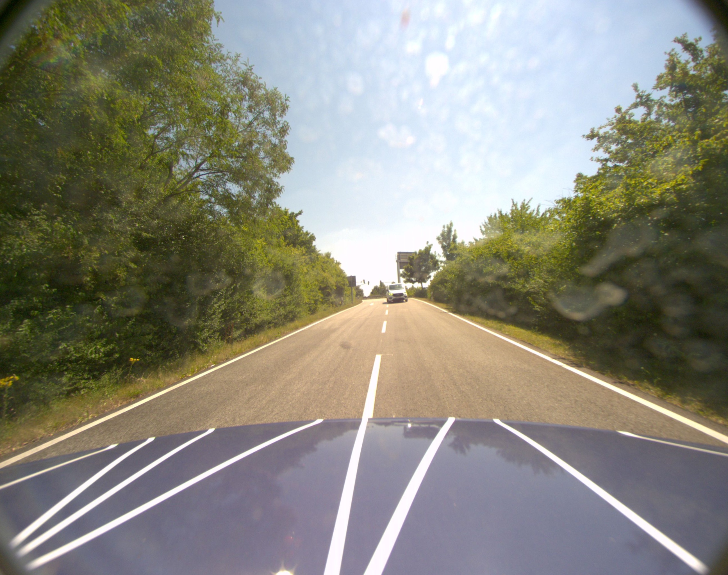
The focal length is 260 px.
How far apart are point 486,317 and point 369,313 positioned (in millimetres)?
7327

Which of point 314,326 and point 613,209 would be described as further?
point 314,326

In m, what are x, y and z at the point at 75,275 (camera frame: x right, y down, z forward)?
(-5.41, -0.28, 4.76)

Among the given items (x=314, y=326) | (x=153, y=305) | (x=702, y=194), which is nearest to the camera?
(x=702, y=194)

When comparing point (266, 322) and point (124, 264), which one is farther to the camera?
point (266, 322)

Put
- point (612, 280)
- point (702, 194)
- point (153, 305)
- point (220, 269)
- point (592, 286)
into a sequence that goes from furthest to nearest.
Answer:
point (220, 269) > point (153, 305) > point (592, 286) > point (612, 280) > point (702, 194)

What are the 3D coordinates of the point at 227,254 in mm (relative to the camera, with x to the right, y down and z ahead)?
(-4595, -1203, 8530)

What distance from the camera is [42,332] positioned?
14.0ft

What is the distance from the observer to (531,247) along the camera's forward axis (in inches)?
441

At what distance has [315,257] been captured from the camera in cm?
2371

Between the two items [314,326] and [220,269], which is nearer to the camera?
[220,269]

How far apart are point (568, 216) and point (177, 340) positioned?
1070 centimetres

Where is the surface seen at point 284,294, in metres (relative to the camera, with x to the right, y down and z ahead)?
(-3.94, 0.19, 12.43)

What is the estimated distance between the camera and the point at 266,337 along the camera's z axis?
27.7 feet

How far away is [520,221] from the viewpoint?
17.7 m

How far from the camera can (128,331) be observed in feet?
17.8

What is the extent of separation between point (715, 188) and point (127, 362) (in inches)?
414

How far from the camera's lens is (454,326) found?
10027 millimetres

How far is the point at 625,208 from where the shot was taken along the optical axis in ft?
16.3

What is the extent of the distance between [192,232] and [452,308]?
15.0 metres

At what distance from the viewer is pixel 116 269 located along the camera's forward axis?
5597 mm

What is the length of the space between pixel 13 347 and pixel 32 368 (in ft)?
1.21

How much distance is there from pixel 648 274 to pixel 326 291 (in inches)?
849
